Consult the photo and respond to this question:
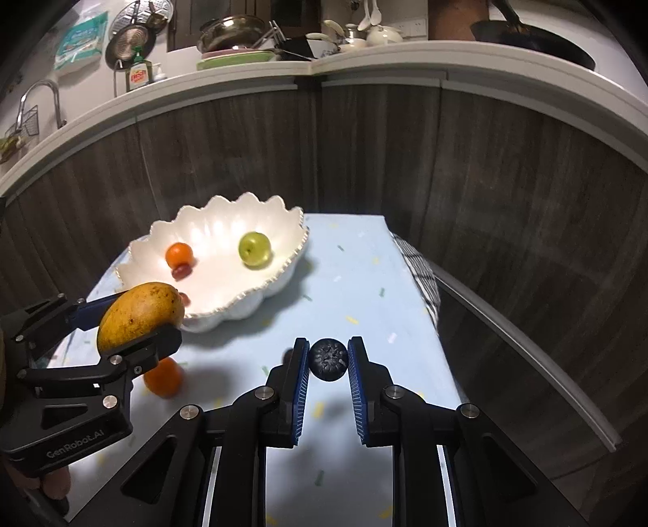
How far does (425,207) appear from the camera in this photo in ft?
1.313

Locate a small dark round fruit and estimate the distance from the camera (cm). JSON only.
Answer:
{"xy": [328, 359], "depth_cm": 10.6}

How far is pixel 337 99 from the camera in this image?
1.510 ft

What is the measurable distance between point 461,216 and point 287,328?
304 millimetres

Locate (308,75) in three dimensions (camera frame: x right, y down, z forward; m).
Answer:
(-0.047, -0.508, 0.468)

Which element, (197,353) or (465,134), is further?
(465,134)

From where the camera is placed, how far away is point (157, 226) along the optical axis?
0.351 metres

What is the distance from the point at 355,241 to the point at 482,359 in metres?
0.326

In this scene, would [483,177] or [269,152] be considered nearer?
[483,177]

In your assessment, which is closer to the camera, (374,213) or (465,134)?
(465,134)

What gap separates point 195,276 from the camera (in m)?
0.342

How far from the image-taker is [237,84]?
1.361ft

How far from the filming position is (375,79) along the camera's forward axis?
1.148ft

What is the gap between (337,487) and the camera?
0.481 ft

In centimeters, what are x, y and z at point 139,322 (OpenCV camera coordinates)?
(-10.5, 2.4, 10.9)

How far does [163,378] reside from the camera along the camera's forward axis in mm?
192

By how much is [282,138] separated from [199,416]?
2.128ft

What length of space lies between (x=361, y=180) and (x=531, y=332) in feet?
1.480
